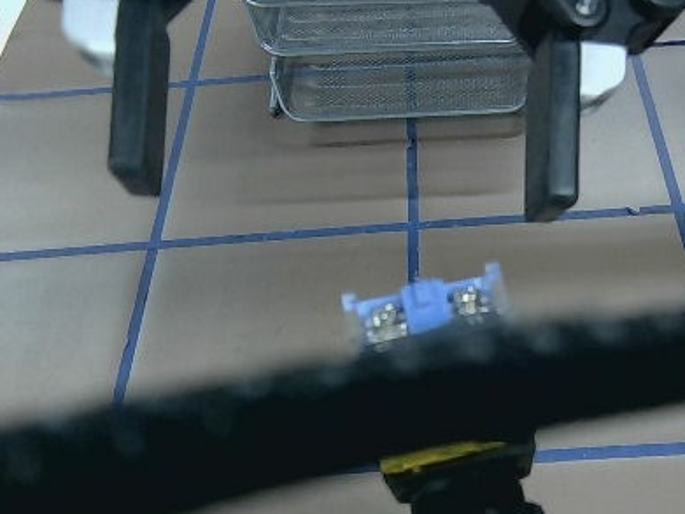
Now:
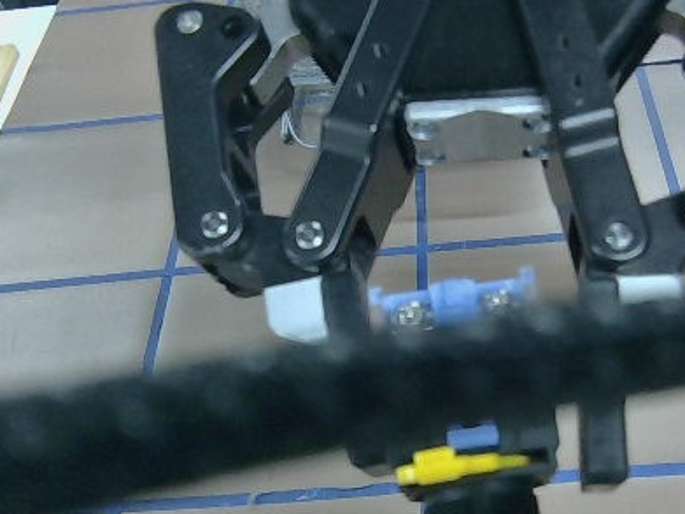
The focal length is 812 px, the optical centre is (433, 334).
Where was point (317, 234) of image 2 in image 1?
moved
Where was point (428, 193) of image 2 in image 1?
[420, 170]
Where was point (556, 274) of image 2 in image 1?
[549, 254]
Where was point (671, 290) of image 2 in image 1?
moved
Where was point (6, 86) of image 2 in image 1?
out of view
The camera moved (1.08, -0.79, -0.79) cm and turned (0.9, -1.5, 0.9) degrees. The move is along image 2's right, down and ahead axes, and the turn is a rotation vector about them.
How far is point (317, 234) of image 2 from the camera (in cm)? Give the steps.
Match in image 1: it moved, so can't triangulate
Depth: about 15.2 cm
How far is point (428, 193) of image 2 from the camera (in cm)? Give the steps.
Match in image 1: (420, 170)
Lens distortion: small
Corrected for the turn = (420, 170) rotated by (-0.9, 1.5, -0.9) degrees = (439, 183)
Shift in x = 439 - 428 = 11 px
Pixels from centre = 439 - 433 = 6 px
Depth = (focal length * move right - pixels from centre * move ahead) / shift = (812 * 1.08 - 6 * (-0.79)) / 11 = (876.96 - (-4.74)) / 11 = 881.7 / 11 = 80.2 cm
